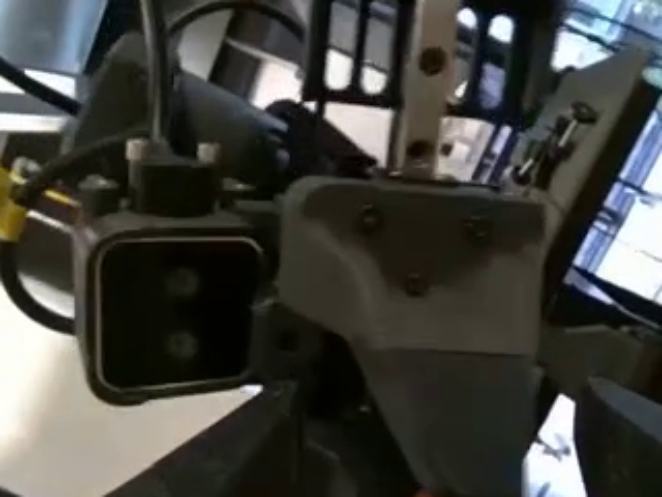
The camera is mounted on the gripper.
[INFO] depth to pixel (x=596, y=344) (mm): 536
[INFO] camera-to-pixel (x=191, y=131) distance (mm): 242
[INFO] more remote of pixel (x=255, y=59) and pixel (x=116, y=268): pixel (x=255, y=59)
